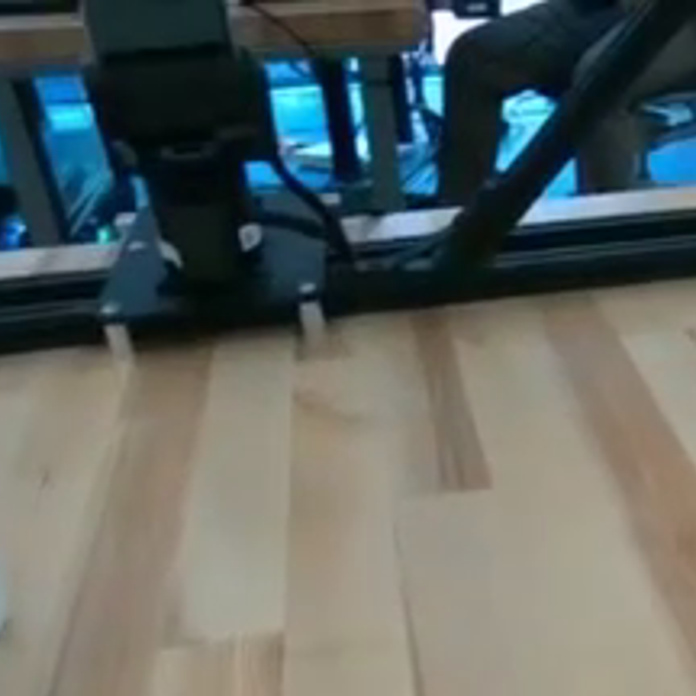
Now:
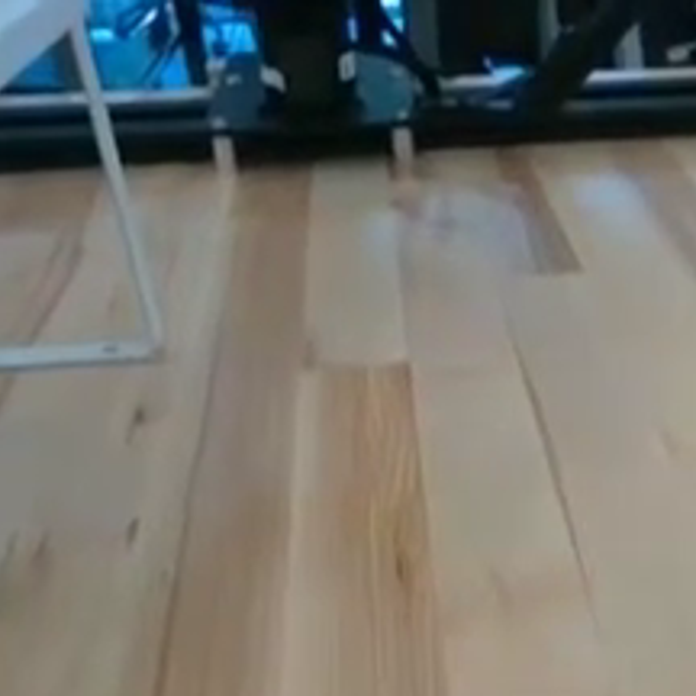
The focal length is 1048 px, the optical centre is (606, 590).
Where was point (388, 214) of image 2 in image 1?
[288, 409]
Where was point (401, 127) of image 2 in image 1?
[308, 301]
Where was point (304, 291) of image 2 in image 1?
[180, 528]
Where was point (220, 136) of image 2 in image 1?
[113, 324]
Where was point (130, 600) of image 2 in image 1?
out of view
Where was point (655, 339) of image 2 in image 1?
[563, 585]
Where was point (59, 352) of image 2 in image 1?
out of view
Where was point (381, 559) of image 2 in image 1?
out of view
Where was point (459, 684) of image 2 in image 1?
out of view
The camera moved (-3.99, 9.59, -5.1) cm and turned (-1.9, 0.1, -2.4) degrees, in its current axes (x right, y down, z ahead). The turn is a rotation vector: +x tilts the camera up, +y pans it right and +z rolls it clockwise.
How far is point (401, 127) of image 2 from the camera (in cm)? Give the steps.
In image 1: (308, 301)
Lens distortion: small
Without the rotation = (308, 301) rotated by (1.9, -0.1, 2.4) degrees = (316, 251)
Disparity in y = 251 − 127 = 124 px
Pixels from centre = 251 − 590 = -339 px
Depth = (focal length × move down − pixels from centre × move ahead) / disparity = (1048 × 9.59 − (-339) × (-5.1)) / 124 = (10050.32 − 1728.9) / 124 = 8321.42 / 124 = 67.1 cm
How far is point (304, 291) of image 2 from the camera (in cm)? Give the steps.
In image 1: (180, 528)
Lens distortion: small
Without the rotation = (180, 528) rotated by (1.9, -0.1, 2.4) degrees = (180, 475)
Disparity in y = 475 − 291 = 184 px
Pixels from centre = 475 − 590 = -115 px
Depth = (focal length × move down − pixels from centre × move ahead) / disparity = (1048 × 9.59 − (-115) × (-5.1)) / 184 = (10050.32 − 586.5) / 184 = 9463.82 / 184 = 51.4 cm
